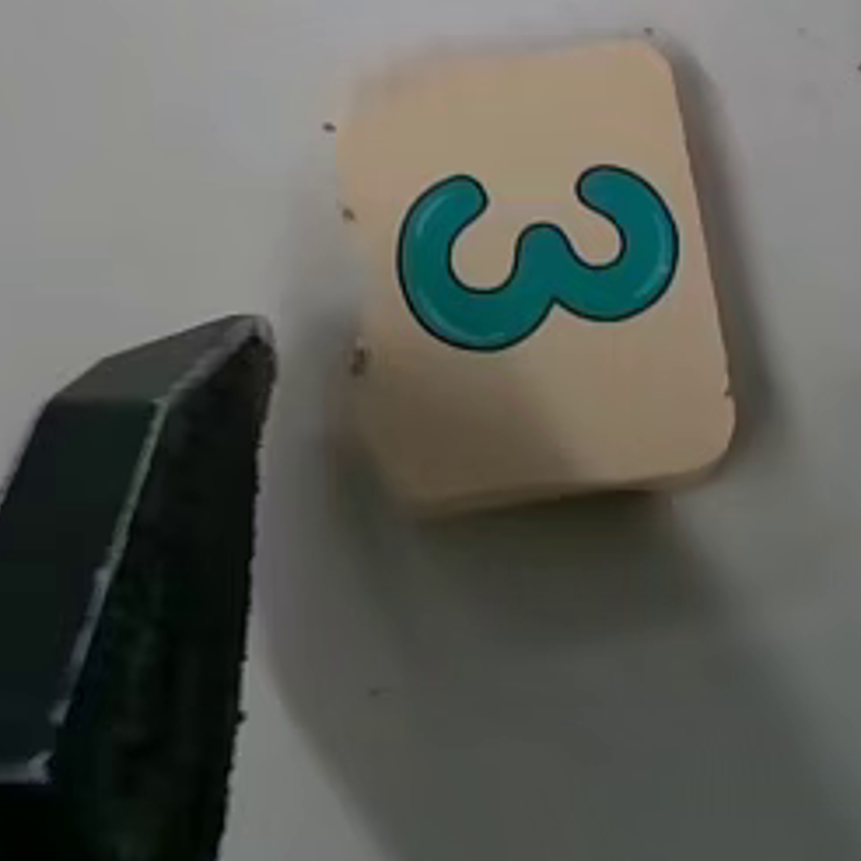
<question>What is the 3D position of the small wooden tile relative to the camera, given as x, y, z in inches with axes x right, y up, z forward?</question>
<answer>(0.3, -0.2, 4.0)</answer>
